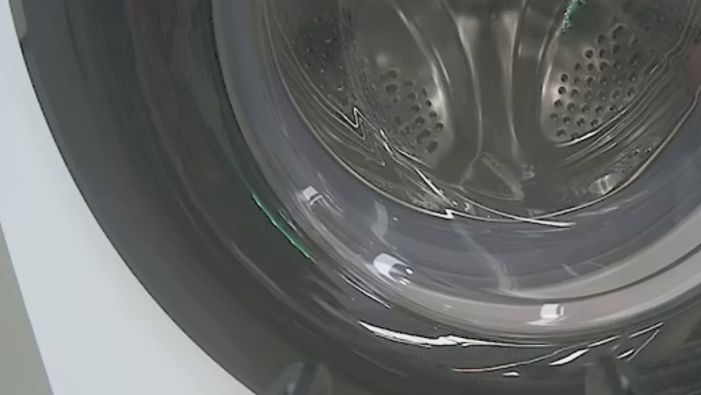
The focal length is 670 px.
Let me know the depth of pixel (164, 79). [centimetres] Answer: 39.3 centimetres or so.
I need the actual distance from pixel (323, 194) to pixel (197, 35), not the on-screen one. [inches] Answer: The distance is about 4.7 inches.
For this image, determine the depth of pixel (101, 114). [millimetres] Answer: It's 391 millimetres away.
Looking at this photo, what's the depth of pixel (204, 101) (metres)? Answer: It's about 0.404 metres away.
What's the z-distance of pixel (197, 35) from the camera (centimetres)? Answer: 39.2 centimetres.
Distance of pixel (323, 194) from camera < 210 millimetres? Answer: no
